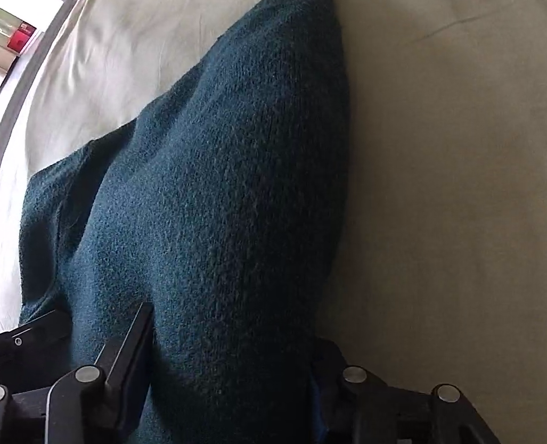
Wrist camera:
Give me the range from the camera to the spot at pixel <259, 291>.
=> 9.6 centimetres.
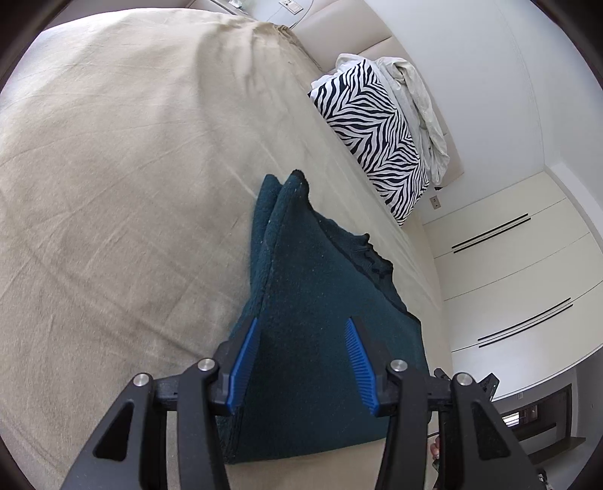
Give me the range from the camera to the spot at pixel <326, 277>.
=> 23.8 centimetres.
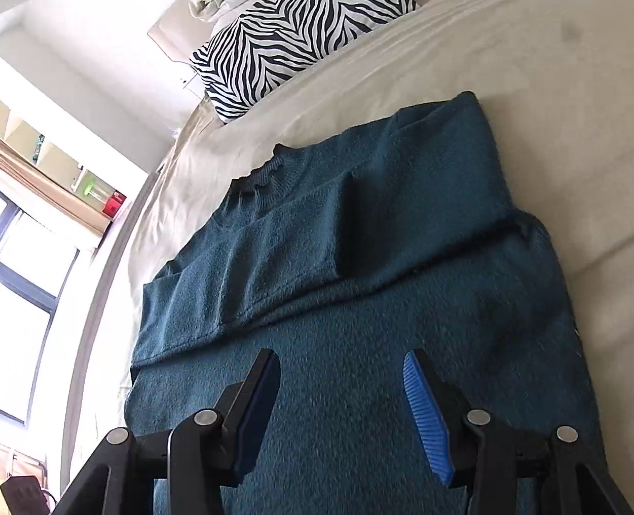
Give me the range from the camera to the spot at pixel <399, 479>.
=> 13.1 centimetres.
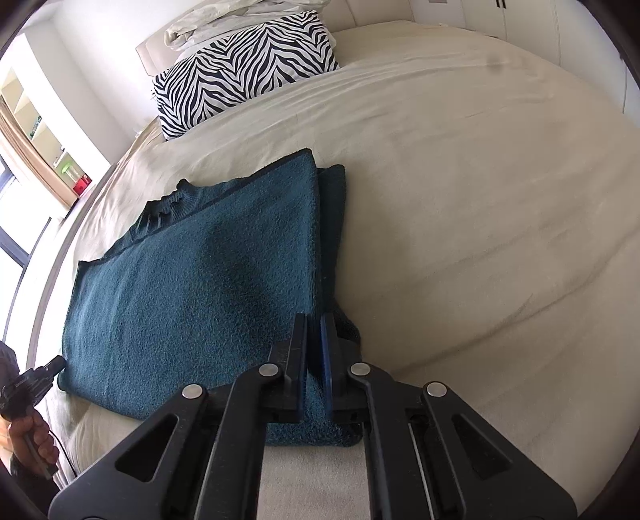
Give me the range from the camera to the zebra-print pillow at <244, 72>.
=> 53.6 centimetres.
